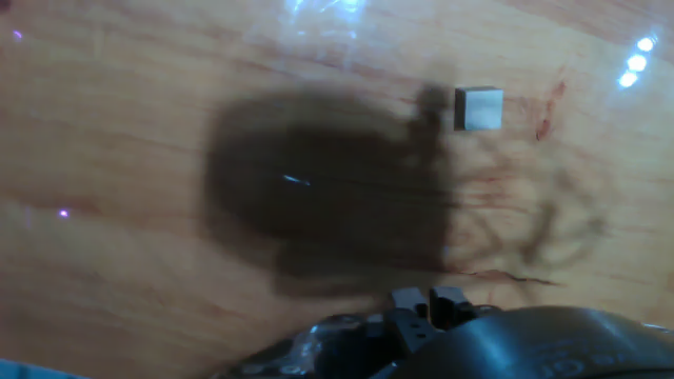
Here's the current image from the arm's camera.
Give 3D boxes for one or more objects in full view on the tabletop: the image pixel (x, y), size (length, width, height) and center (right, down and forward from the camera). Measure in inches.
- silver metal cube: [476, 108], [1.3, 1.2, 1.1], [4.5, -2.6, 15.3] in

